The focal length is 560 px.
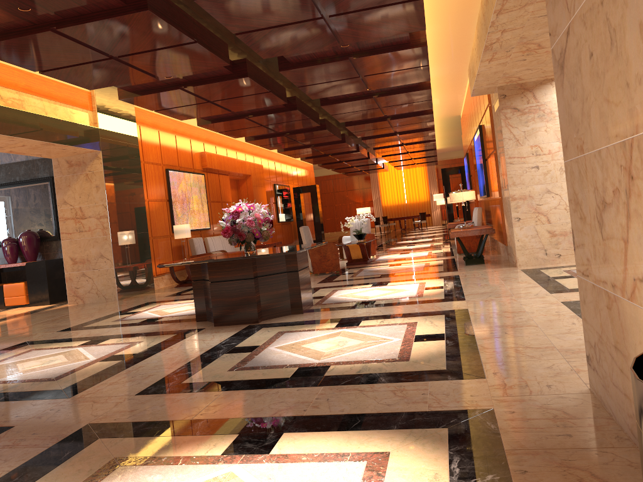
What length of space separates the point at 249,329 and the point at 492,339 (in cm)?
255

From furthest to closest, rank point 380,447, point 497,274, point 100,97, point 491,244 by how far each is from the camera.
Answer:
point 491,244 > point 100,97 > point 497,274 > point 380,447

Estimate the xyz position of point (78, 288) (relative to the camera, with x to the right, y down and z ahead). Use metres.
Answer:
(-4.49, 1.29, 10.28)

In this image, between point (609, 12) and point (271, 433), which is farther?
point (271, 433)

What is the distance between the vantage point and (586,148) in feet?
8.04

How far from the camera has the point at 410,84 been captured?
10.4 meters

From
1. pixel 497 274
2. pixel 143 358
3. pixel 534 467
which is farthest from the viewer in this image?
pixel 497 274

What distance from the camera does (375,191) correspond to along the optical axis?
109 ft

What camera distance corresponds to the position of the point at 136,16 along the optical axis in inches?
220

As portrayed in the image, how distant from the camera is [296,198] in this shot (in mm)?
22509

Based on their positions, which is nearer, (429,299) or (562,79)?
(562,79)

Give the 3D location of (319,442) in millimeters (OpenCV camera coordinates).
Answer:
(-7, 1047, 2598)

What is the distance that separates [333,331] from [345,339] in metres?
0.41

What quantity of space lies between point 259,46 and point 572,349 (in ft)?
16.7

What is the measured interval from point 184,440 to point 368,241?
9.00 m

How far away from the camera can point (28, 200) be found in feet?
38.2

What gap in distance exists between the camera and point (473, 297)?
616cm

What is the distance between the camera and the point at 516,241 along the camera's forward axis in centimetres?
833

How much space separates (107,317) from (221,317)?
2716mm

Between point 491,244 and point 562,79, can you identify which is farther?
point 491,244

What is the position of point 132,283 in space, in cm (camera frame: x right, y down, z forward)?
(-361, 123, 1061)

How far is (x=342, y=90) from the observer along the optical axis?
9.87 metres

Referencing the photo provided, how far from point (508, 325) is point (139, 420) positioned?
9.66ft
